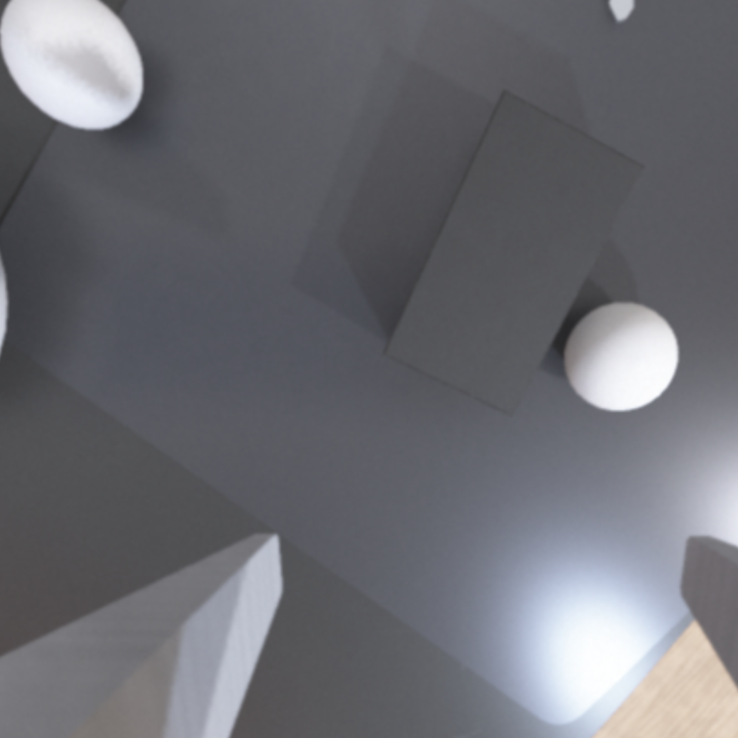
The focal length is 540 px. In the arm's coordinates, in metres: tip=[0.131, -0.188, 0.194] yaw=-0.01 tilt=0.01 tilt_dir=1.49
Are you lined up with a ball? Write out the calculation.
Ball: at (620, 356)
Spot straight below the gripper: (454, 420)
Gap right in the picture ~ 0.055 m
Gap up in the picture ~ 0.032 m
Picture right, in the arm's axes = (cos(yaw), sin(yaw)) = (cos(-0.01), sin(-0.01)) = (1.000, -0.010)
Picture up, in the arm's axes = (-sin(yaw), cos(yaw)) = (0.010, 1.000)
Move = gap right * picture right + gap up * picture up = 0.055 * (1.000, -0.010) + 0.032 * (0.010, 1.000) = (0.055, 0.031) m
Goal = tip + move = (0.131, -0.188) + (0.055, 0.031) = (0.186, -0.157) m
Length of the move = sqrt(0.055**2 + 0.031**2) = 0.063 m
Lined up (within 0.02 m)? 0.063 >= 0.02, so no
